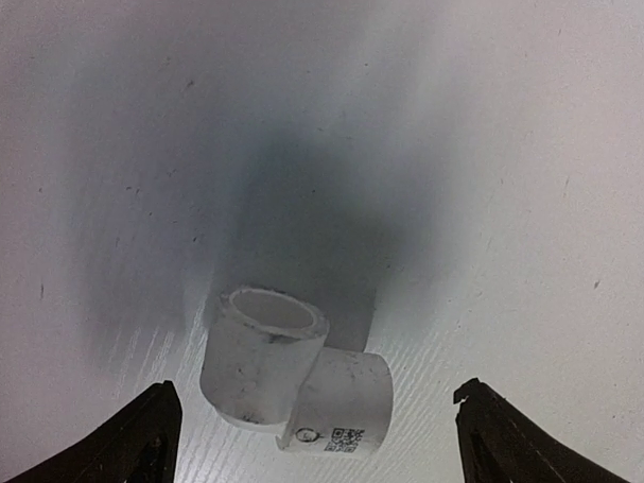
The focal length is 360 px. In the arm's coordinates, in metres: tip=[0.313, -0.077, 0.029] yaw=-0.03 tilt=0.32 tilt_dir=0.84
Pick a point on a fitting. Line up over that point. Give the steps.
Fitting: at (295, 382)
Where the gripper would land: (324, 404)
Error right in the image ≈ -0.007 m
Error up in the image ≈ 0.009 m
Image right, in the arm's axes = (cos(yaw), sin(yaw)) = (cos(-0.03), sin(-0.03)) = (1.000, -0.030)
Image up, in the arm's axes = (-sin(yaw), cos(yaw)) = (0.030, 1.000)
Move = error right × image right + error up × image up = -0.007 × (1.000, -0.030) + 0.009 × (0.030, 1.000) = (-0.007, 0.009) m
Target = tip + move = (0.313, -0.077) + (-0.007, 0.009) = (0.306, -0.068) m
Length of the move = √((-0.007)² + 0.009²) = 0.011 m
Already lined up (within 0.02 m)? 0.011 < 0.02, so yes
